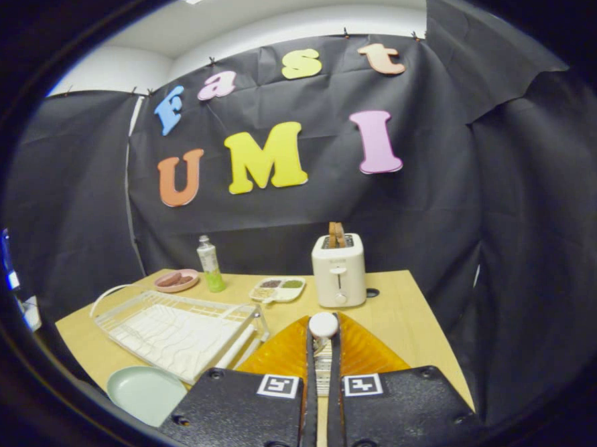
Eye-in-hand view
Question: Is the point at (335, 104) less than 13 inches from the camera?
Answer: No.

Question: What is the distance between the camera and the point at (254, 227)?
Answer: 34.7 inches.

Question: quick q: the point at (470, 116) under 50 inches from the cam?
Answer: Yes.

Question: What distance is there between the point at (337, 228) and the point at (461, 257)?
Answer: 24.0 inches.

